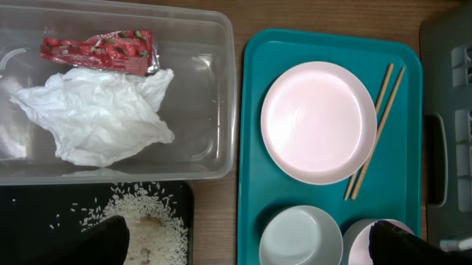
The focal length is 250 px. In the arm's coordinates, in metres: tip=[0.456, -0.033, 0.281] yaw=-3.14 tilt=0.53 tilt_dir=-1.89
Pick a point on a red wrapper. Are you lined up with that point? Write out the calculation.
Red wrapper: pixel (118, 51)
Spot straight below the gripper: (217, 179)
Gap right in the image ≈ -0.124 m
Gap up in the image ≈ 0.157 m
Image right, in the arm's axes = (cos(yaw), sin(yaw)) = (cos(-3.14), sin(-3.14)) = (-1.000, -0.002)
Image up, in the arm's axes = (-sin(yaw), cos(yaw)) = (0.002, -1.000)
Move = gap right × image right + gap up × image up = -0.124 × (-1.000, -0.002) + 0.157 × (0.002, -1.000) = (0.124, -0.157) m
Target = tip + move = (0.456, -0.033) + (0.124, -0.157) = (0.580, -0.190) m
Length of the move = √(0.124² + (-0.157)²) = 0.200 m
Lined up (within 0.02 m)? 0.200 ≥ 0.02, so no
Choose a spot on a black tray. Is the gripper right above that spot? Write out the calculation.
Black tray: pixel (44, 201)
Spot straight below the gripper: (217, 179)
Gap right in the image ≈ -0.224 m
Gap up in the image ≈ -0.040 m
Image right, in the arm's axes = (cos(yaw), sin(yaw)) = (cos(-3.14), sin(-3.14)) = (-1.000, -0.002)
Image up, in the arm's axes = (-sin(yaw), cos(yaw)) = (0.002, -1.000)
Move = gap right × image right + gap up × image up = -0.224 × (-1.000, -0.002) + (-0.040) × (0.002, -1.000) = (0.224, 0.040) m
Target = tip + move = (0.456, -0.033) + (0.224, 0.040) = (0.680, 0.007) m
Length of the move = √(0.224² + 0.040²) = 0.228 m
Lined up (within 0.02 m)? 0.228 ≥ 0.02, so no
